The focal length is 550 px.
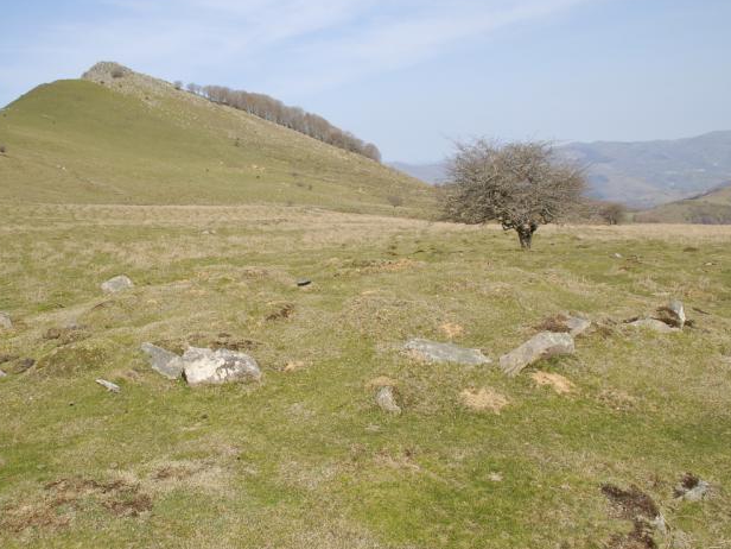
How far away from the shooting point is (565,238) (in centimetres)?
6238

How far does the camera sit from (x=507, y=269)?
111ft

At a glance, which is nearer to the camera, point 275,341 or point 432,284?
point 275,341

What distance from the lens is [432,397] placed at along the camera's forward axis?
1906 centimetres

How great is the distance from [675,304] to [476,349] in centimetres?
1068

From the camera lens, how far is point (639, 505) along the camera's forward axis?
1347cm

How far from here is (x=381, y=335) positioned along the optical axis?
23.7 m

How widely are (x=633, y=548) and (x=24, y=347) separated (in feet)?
78.7

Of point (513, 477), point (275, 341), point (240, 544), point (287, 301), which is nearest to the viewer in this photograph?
point (240, 544)

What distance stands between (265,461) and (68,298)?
26819 mm

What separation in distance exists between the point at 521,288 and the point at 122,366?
19805 mm

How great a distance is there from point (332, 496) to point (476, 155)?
39148 millimetres

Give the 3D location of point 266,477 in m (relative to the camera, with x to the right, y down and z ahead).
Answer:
(-2.66, 5.43, 14.44)

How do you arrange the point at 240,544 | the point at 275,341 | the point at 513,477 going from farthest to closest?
the point at 275,341 → the point at 513,477 → the point at 240,544

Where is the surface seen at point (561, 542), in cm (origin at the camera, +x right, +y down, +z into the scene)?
(433, 593, 1219)

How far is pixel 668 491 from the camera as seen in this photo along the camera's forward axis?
1437cm

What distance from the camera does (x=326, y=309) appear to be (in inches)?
1077

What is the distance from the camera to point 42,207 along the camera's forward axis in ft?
237

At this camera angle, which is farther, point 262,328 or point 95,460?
point 262,328

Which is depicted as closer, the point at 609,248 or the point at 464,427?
the point at 464,427

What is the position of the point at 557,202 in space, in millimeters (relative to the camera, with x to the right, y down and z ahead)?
(15571, -5826, 45376)

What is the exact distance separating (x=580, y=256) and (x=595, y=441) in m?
32.7

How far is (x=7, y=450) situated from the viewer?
15.8 meters
